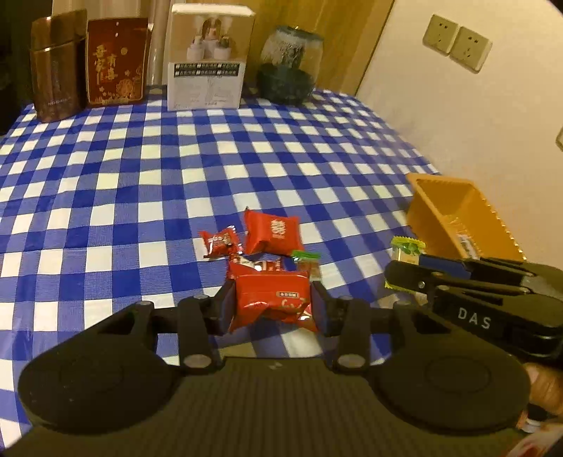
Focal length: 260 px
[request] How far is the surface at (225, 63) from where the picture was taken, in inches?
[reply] 14.6 inches
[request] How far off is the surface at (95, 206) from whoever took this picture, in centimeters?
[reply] 23.8 centimeters
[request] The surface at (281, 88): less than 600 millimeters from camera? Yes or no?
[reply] Yes
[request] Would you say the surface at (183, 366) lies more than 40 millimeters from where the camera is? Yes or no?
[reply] Yes
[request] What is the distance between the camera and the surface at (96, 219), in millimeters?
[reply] 228 millimeters
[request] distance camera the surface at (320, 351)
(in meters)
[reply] 0.201 meters
